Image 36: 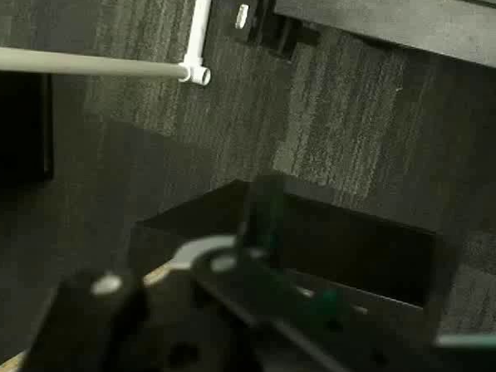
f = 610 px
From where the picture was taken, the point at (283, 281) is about 10.7 cm away.
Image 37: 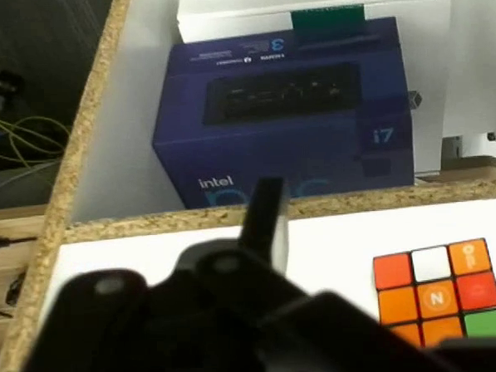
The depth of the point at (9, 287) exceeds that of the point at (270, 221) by 75.0 cm.
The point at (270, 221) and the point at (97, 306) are 4.1 cm apart.
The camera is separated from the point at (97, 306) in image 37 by 10.3 cm.
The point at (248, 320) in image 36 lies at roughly 9.9 cm from the camera.
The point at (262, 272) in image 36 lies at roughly 11.2 cm from the camera.
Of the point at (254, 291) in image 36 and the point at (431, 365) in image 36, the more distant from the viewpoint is the point at (254, 291) in image 36.
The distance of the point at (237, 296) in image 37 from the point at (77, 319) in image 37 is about 2.5 cm.
